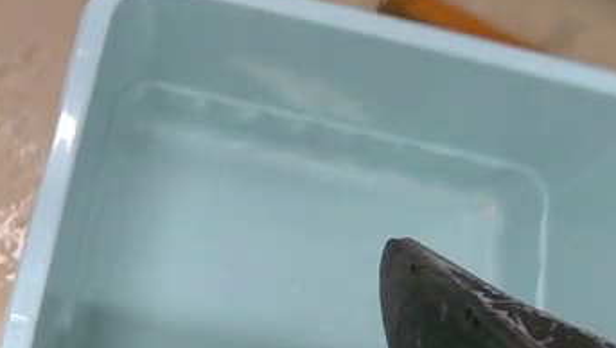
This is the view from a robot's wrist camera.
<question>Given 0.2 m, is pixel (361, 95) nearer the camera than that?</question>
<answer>no</answer>
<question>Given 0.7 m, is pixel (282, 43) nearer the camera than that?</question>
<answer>yes</answer>
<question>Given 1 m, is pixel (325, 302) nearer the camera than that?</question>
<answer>yes</answer>
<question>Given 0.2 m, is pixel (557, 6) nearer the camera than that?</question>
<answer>no</answer>
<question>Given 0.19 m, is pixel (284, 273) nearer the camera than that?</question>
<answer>no</answer>
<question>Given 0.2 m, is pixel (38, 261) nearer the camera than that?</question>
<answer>no</answer>
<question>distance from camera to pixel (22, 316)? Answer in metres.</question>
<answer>0.279 m</answer>
